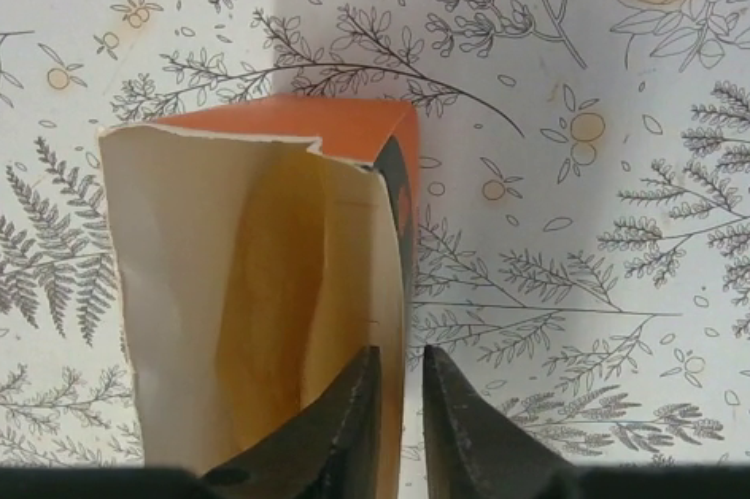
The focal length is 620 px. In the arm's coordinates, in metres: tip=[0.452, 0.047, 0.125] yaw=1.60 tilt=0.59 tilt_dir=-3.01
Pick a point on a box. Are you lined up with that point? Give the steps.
Box: pixel (262, 228)
Going straight down, the gripper lands at: (419, 253)
Offset right in the picture ≈ -0.045 m
Offset up in the picture ≈ 0.023 m
Picture right, in the arm's axes = (cos(yaw), sin(yaw)) = (cos(1.60), sin(1.60)) = (-0.029, 1.000)
Picture up, in the arm's axes = (-sin(yaw), cos(yaw)) = (-1.000, -0.029)
Move = offset right × picture right + offset up × picture up = -0.045 × (-0.029, 1.000) + 0.023 × (-1.000, -0.029) = (-0.022, -0.046) m
Goal = tip + move = (0.452, 0.047) + (-0.022, -0.046) = (0.430, 0.001) m
Length of the move = √((-0.022)² + (-0.046)²) = 0.051 m
Lined up (within 0.02 m)? 0.051 ≥ 0.02, so no
